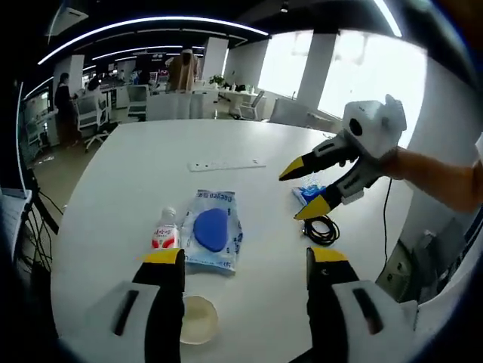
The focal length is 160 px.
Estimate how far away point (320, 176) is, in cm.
66.1
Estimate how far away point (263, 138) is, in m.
0.897
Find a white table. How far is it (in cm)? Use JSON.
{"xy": [136, 174], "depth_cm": 43.0}
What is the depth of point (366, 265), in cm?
30.6
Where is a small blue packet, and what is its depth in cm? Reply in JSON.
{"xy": [308, 194], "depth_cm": 47.3}
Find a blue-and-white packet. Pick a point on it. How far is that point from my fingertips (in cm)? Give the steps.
Where the fingertips would meet: at (242, 241), depth ≈ 12.4 cm
Blue-and-white packet: at (213, 231), depth ≈ 32.9 cm
Forward = object depth − fingertip depth = 32.9 − 12.4 = 20.5 cm
Right of the fingertips ≈ -6.7 cm
Down from the fingertips ≈ 6.1 cm
Distance = √(forward² + right² + down²) = √(20.5² + (-6.7)² + 6.1²) = 22.4 cm
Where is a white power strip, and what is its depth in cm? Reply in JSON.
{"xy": [226, 164], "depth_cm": 57.9}
